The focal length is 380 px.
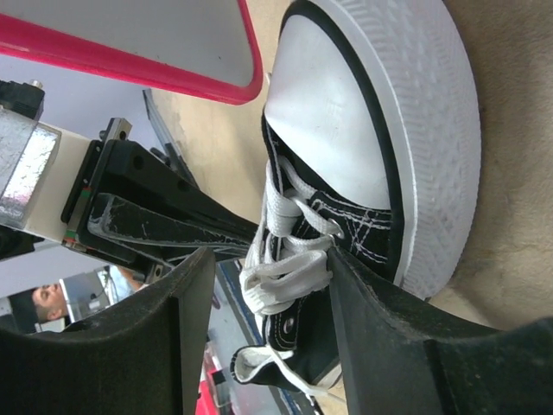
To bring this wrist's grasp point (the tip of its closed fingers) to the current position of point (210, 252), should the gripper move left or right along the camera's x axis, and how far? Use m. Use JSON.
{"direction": "left", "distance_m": 0.022}

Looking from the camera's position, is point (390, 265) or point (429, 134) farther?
point (390, 265)

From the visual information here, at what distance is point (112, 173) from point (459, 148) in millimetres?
172

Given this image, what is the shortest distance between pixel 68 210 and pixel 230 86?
0.122m

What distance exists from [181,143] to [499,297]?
0.500 meters

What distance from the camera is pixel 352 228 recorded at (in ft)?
0.403

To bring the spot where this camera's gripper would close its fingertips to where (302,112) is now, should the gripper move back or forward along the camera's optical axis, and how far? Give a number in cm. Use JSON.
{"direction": "back", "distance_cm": 3.4}

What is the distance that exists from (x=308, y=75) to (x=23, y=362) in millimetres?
95

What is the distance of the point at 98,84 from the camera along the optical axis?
0.730m

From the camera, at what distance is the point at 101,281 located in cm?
150.4

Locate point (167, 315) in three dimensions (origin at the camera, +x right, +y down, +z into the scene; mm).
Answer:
(-24, 24, 82)

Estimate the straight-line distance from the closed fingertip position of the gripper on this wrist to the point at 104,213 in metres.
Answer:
0.100

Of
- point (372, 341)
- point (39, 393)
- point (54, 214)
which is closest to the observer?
point (39, 393)

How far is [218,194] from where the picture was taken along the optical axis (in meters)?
0.435

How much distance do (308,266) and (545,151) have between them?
0.283ft

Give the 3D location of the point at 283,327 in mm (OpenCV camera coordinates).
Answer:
(4, 60, 187)

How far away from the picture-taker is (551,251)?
9.9cm

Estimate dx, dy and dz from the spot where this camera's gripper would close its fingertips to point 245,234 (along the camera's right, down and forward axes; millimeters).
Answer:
(-18, 0, 96)

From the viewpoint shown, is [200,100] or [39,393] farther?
[200,100]

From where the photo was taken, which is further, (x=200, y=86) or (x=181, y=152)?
(x=181, y=152)

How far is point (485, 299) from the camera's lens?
123 millimetres

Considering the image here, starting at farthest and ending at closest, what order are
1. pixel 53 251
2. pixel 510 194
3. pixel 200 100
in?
pixel 53 251 > pixel 200 100 > pixel 510 194

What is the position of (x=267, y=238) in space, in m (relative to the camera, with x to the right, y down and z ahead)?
(-0.004, 0.014, 0.169)

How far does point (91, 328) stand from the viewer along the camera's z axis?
0.068 metres

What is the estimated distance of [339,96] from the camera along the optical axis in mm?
99

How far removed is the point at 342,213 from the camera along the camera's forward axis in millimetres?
122

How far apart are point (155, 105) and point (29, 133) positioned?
1.924ft
